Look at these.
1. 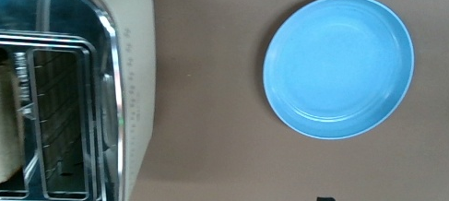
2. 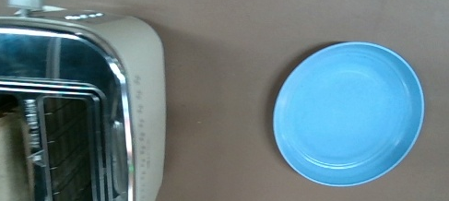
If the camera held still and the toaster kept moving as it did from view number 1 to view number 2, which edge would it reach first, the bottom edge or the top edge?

The bottom edge

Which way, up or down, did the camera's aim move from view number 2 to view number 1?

Down

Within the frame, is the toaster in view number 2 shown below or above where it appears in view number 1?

Below

